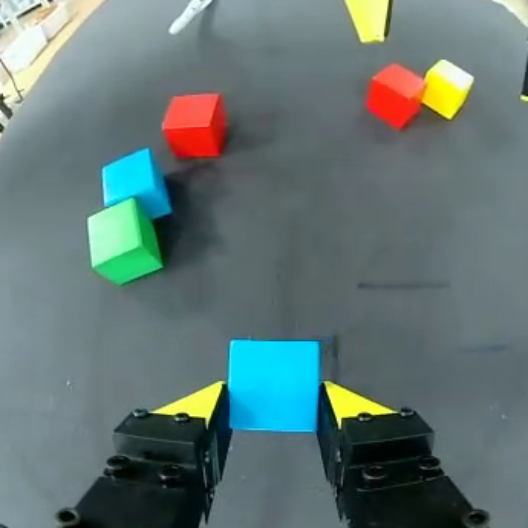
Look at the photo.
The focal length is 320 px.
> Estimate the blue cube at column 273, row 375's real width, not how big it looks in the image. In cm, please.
2.9 centimetres
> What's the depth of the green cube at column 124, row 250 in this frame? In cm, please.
14.1 centimetres
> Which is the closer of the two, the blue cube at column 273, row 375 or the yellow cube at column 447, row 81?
the blue cube
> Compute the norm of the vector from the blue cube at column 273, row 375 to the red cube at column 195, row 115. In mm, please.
150 millimetres
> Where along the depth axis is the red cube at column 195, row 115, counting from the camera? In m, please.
0.169 metres
